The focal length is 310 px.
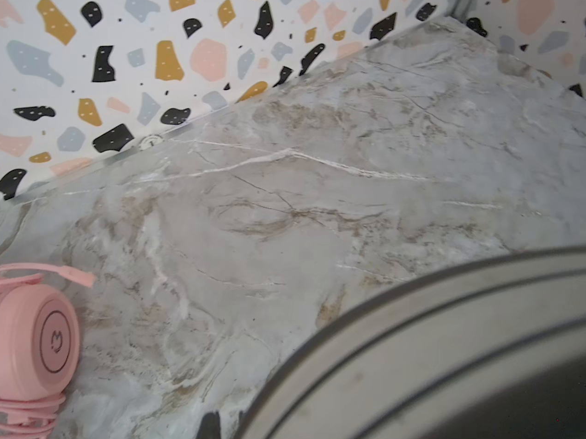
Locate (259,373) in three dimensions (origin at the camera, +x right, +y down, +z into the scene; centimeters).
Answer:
(-3.3, 14.1, 29.1)

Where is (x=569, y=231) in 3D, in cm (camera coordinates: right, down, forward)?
(30.7, 1.7, 42.3)

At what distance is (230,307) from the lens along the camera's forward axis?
12.70 inches

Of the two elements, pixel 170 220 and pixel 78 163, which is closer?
pixel 170 220

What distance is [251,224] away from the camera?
1.254ft

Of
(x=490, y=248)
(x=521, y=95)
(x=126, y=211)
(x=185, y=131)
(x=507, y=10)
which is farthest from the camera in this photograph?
(x=507, y=10)

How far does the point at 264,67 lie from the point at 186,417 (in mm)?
478

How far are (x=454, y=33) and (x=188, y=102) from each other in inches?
18.58

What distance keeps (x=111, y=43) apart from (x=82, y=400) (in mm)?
377

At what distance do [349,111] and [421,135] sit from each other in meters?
0.104

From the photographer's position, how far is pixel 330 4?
0.529 metres

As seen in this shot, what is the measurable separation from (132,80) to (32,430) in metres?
0.389

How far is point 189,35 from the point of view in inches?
16.40

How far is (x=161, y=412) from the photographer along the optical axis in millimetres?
259

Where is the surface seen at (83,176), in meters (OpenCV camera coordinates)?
(-0.294, -0.058, 0.398)

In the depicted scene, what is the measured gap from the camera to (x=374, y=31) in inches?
24.45

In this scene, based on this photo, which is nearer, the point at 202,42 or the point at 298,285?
the point at 298,285

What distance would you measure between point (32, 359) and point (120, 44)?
0.345 m

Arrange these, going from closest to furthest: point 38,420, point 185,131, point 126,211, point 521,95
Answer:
point 38,420 < point 126,211 < point 185,131 < point 521,95

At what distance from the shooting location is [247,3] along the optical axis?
1.451 ft

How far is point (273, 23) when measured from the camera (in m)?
0.486

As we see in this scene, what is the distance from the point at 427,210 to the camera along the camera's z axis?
420 mm

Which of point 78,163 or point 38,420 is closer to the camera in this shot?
point 38,420
